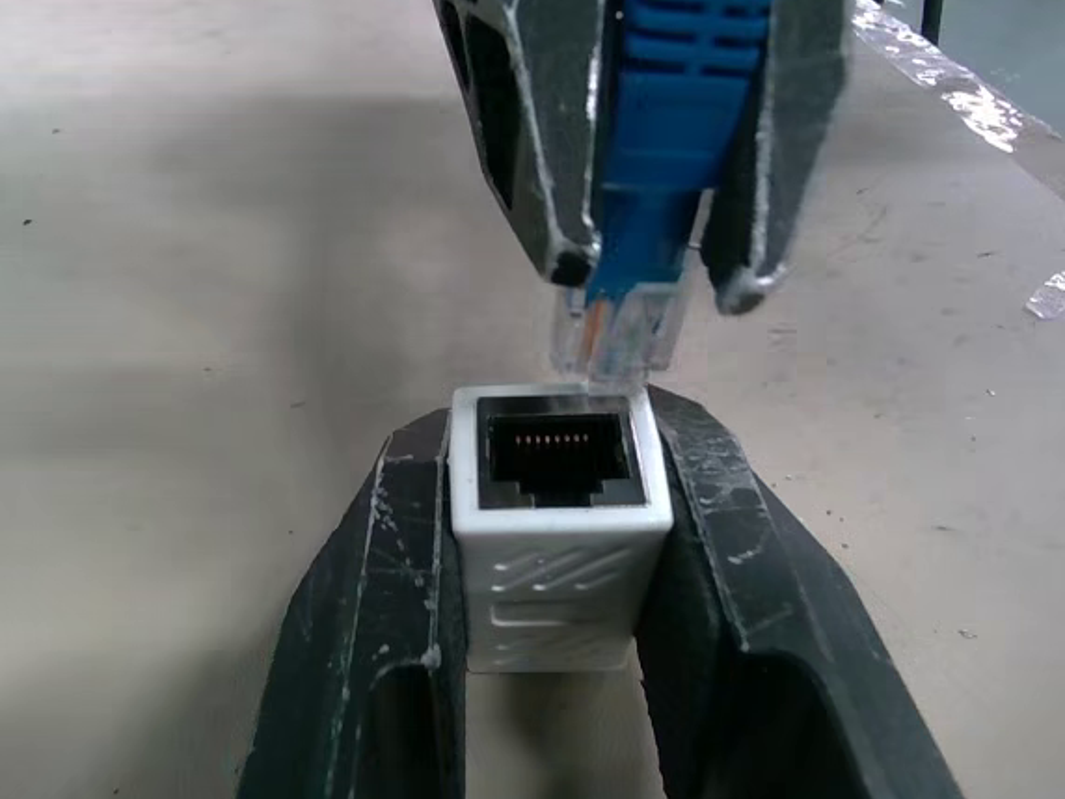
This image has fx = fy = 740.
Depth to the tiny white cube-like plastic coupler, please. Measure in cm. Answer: 6.9 centimeters
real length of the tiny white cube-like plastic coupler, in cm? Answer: 3.2 centimeters
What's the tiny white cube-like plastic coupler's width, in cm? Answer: 2.1 centimeters
